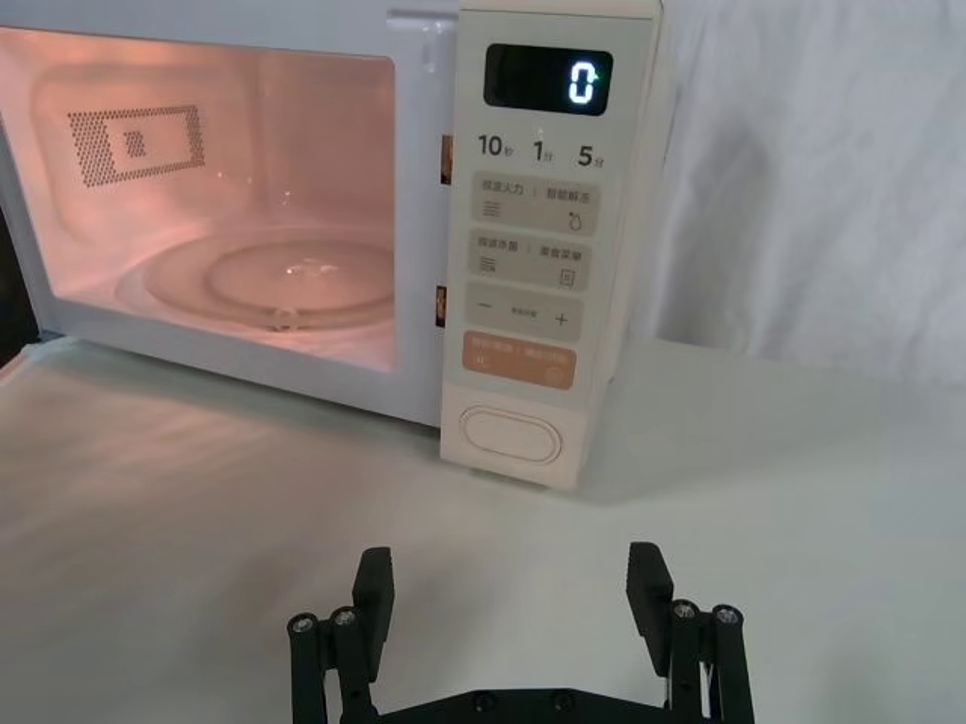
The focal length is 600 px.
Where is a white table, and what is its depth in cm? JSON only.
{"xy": [227, 496], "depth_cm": 32.5}
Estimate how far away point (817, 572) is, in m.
0.31
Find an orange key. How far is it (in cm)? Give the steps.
Pixel: (519, 364)
Edge pixels: (464, 349), (574, 371)
Size in the image = sqrt((574 - 464)^2 + (371 - 349)^2) = 112 px
Actual size: about 5.7 cm
Depth = focal length * actual size / size in the image = 600 * 5.7 / 112 = 30.5 cm
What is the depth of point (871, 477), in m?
0.38
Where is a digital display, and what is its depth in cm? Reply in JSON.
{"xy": [548, 77], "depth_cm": 24.0}
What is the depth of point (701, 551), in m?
0.32
